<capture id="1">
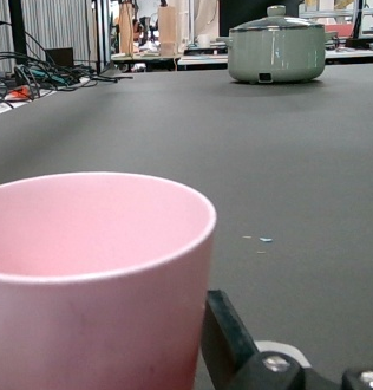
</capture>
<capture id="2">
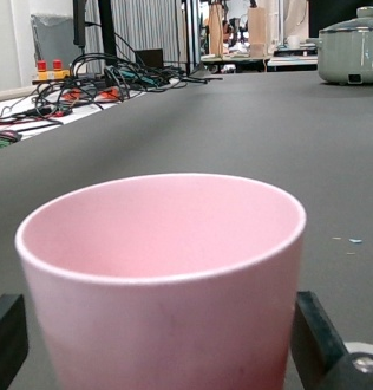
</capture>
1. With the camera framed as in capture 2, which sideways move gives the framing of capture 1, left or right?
Right
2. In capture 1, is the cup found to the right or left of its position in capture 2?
Left
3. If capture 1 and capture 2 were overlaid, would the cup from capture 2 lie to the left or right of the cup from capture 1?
Right
